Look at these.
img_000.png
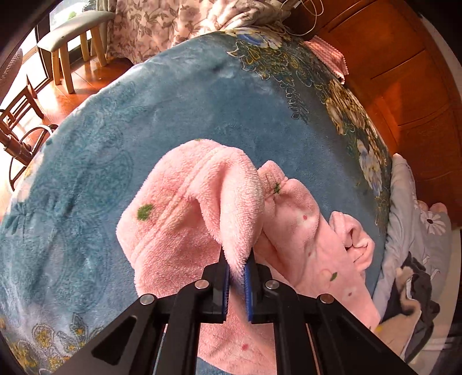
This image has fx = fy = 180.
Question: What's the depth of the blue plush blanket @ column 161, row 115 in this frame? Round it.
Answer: Somewhere near 18 cm.

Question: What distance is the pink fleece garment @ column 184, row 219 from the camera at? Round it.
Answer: The depth is 11 cm.

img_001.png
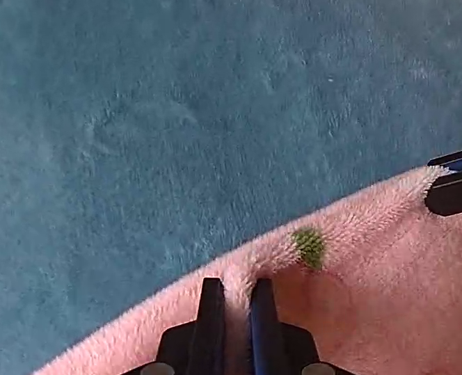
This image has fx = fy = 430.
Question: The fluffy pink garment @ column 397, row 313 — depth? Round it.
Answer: Its depth is about 16 cm.

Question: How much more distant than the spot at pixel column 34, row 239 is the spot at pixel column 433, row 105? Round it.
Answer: The spot at pixel column 433, row 105 is farther by 9 cm.

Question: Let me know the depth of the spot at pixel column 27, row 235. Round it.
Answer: Approximately 16 cm.

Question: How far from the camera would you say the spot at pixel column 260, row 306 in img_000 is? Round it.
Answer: 7 cm from the camera.

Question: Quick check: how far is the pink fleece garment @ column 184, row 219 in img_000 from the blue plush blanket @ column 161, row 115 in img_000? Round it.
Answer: Close to 14 cm.

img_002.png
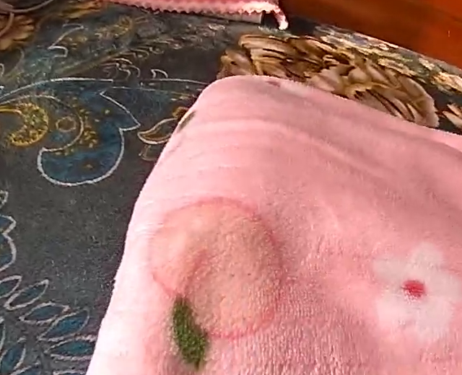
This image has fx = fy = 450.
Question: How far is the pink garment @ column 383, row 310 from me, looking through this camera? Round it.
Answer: 12 cm.

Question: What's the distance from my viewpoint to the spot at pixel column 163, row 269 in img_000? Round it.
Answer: It's 11 cm away.

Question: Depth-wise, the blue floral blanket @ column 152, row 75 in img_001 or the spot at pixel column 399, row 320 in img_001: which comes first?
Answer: Closer: the spot at pixel column 399, row 320 in img_001

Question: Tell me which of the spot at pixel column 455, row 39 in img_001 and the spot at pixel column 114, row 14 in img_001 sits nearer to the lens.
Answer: Going with the spot at pixel column 114, row 14 in img_001.

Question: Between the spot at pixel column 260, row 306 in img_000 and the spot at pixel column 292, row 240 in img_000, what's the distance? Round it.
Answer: About 15 cm apart.

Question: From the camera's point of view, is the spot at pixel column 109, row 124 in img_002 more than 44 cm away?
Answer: Nope.

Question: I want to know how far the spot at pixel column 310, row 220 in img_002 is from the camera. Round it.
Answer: About 14 cm from the camera.

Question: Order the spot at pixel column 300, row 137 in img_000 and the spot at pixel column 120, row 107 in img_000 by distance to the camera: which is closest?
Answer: Should be the spot at pixel column 120, row 107 in img_000.

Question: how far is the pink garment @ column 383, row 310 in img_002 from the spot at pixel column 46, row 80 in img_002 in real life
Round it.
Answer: Best guess: 30 cm.

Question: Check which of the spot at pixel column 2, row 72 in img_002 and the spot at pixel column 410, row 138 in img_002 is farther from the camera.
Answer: The spot at pixel column 2, row 72 in img_002.

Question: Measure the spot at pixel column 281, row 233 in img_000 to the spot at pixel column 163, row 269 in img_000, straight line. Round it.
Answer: It comes to 14 cm.

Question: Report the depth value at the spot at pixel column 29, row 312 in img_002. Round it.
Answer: The depth is 18 cm.

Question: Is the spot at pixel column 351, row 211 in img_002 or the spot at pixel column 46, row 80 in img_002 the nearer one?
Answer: The spot at pixel column 351, row 211 in img_002, it seems.

